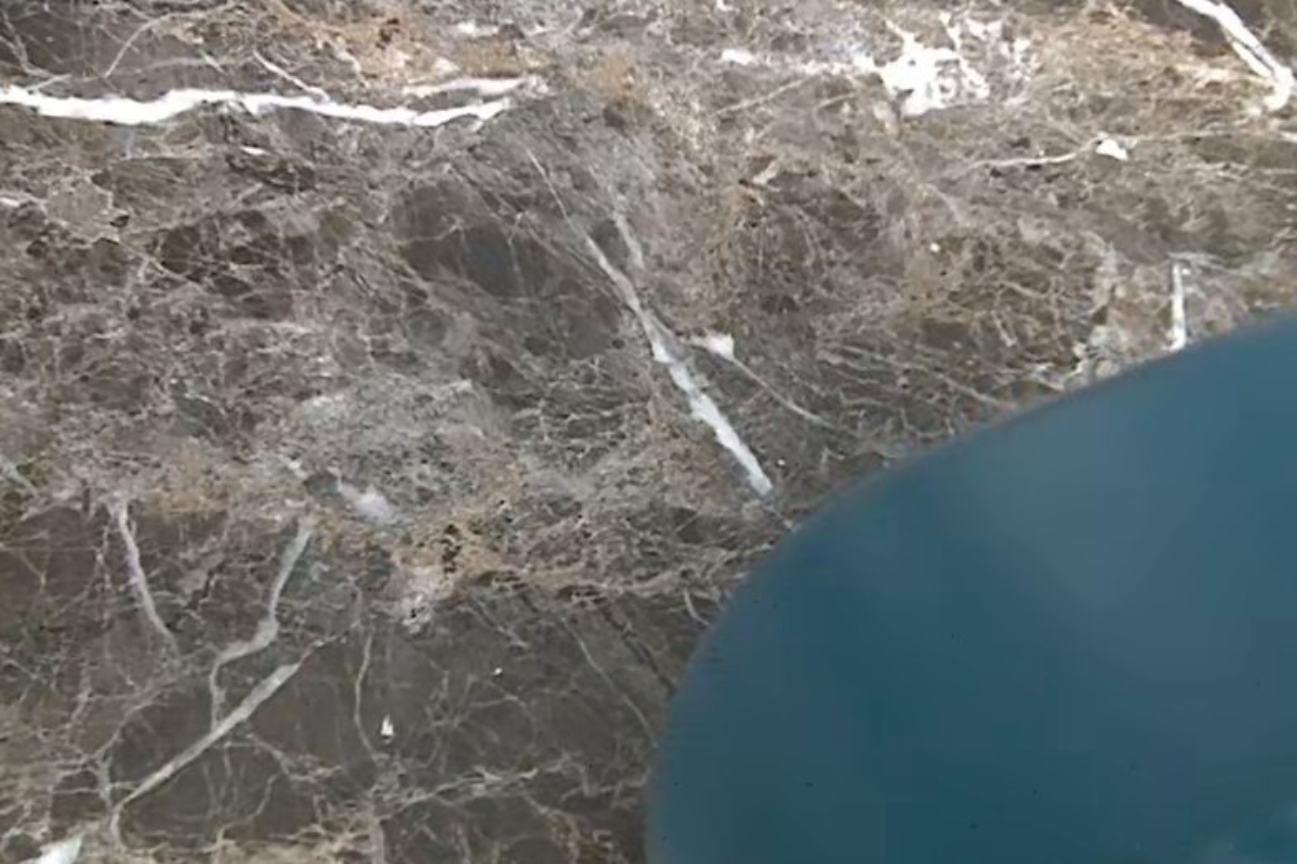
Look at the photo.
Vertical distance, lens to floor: 26.0 centimeters.
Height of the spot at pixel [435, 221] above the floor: 0.0 centimeters.
